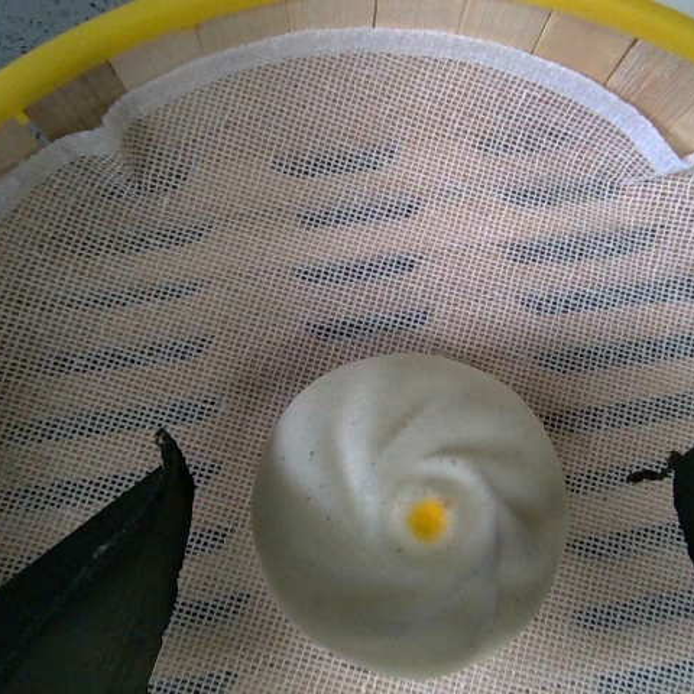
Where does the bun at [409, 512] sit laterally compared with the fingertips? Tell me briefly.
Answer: 0.4 centimeters to the left or so.
